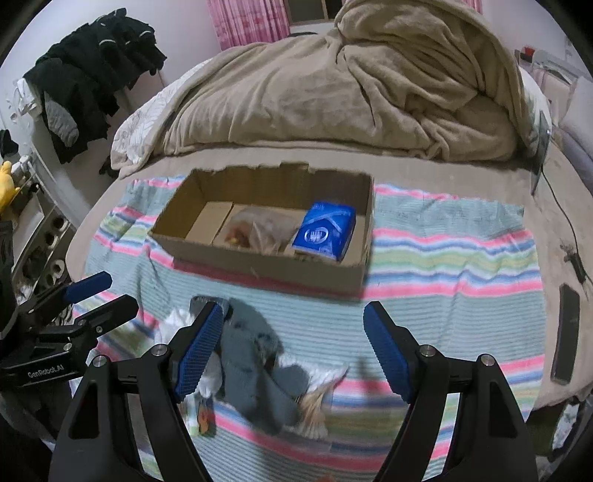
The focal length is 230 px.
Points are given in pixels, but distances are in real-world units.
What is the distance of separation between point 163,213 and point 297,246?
0.18 meters

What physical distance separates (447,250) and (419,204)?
0.277ft

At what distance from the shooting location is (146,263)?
0.912 ft

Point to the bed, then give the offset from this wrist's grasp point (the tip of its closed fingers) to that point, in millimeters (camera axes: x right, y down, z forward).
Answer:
(259, 155), offset (-72, -225, 339)

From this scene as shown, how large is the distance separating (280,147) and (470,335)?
1.573 ft

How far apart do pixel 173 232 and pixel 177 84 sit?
58.9 centimetres

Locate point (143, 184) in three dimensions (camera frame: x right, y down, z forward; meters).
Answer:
(-0.316, -0.125, 0.400)

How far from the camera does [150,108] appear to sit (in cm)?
57.0

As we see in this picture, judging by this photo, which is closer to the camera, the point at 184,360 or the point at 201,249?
the point at 184,360

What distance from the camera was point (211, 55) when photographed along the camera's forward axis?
196.3 centimetres

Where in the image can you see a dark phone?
[565, 332]

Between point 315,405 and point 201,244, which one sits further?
point 201,244

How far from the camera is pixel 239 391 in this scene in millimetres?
176

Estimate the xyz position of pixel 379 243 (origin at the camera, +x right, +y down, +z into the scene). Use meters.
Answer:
(0.102, 0.001, 0.257)

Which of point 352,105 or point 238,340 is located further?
point 352,105

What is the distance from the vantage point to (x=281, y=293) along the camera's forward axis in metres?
0.24

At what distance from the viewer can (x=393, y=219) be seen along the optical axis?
0.28 metres

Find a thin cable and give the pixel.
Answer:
(567,218)

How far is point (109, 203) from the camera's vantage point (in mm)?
517

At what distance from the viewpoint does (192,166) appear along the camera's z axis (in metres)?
0.50
